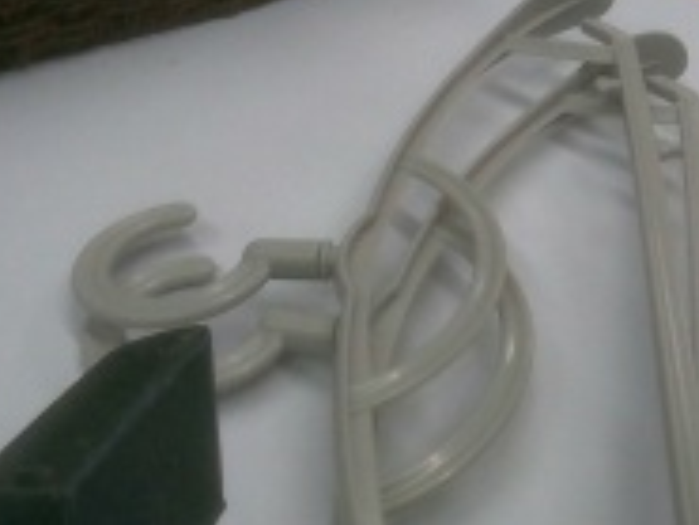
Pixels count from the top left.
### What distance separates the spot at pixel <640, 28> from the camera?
approximately 42.5 cm

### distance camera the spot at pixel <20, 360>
approximately 25.2 cm

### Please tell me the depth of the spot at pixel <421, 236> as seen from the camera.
approximately 27.6 cm

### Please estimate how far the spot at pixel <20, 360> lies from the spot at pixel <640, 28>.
approximately 33.9 cm

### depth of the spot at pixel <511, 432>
approximately 23.4 cm

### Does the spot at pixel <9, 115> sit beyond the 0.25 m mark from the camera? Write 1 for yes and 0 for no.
1

